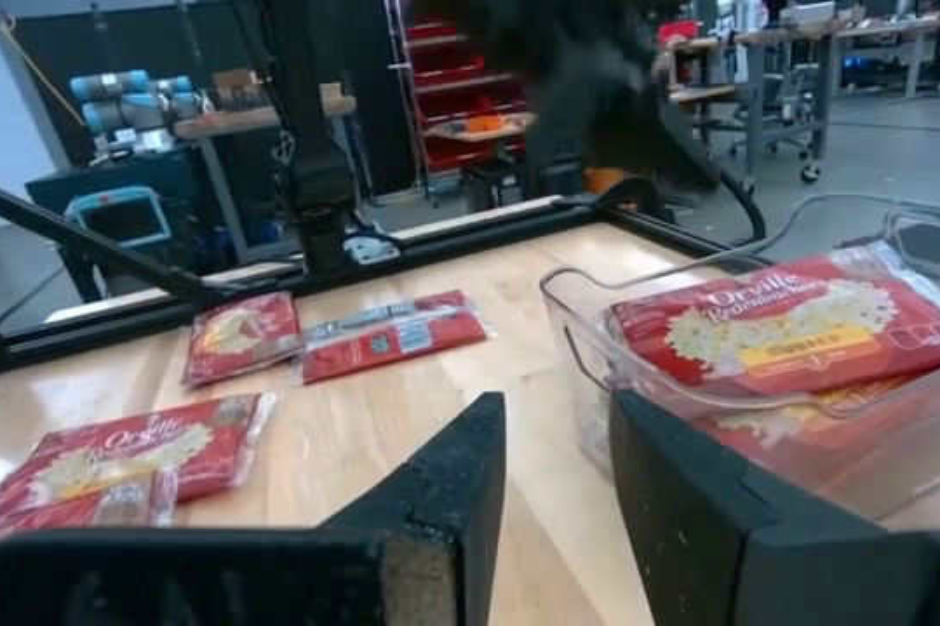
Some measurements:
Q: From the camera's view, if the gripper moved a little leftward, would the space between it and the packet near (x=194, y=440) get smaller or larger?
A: smaller
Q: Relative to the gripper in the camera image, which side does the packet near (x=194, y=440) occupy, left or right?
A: left
